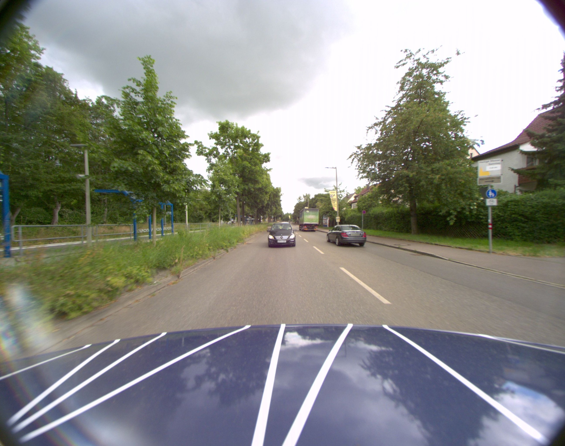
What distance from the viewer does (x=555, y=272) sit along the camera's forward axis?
20.2ft

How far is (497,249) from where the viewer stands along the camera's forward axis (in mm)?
9284

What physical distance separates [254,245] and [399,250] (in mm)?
9456

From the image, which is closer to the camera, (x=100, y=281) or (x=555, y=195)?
(x=100, y=281)

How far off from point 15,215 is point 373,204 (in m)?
36.7

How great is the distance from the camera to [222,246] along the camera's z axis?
1084cm

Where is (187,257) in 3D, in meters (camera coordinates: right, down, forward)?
(-3.41, 1.14, 7.05)

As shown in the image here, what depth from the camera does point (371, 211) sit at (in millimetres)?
28789

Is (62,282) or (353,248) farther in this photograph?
(353,248)

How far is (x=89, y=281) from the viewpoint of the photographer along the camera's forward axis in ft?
12.4

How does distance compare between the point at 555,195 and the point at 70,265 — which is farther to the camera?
the point at 555,195

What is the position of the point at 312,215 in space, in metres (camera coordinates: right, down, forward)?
(4.79, -1.64, 32.63)

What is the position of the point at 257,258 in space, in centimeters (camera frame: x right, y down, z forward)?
(-124, 159, 938)

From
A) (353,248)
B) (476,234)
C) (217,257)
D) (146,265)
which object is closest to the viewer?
(146,265)

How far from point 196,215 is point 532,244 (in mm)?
49703

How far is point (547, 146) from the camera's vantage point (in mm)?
10103

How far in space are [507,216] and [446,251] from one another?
4573 millimetres

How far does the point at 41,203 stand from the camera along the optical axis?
19.0 metres

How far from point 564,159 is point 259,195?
78.0 ft

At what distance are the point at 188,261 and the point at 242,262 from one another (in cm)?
241

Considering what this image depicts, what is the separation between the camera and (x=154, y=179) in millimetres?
7202

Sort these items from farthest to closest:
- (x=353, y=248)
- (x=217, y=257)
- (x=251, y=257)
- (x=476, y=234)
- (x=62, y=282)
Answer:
1. (x=476, y=234)
2. (x=353, y=248)
3. (x=251, y=257)
4. (x=217, y=257)
5. (x=62, y=282)

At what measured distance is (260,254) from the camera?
34.8 ft
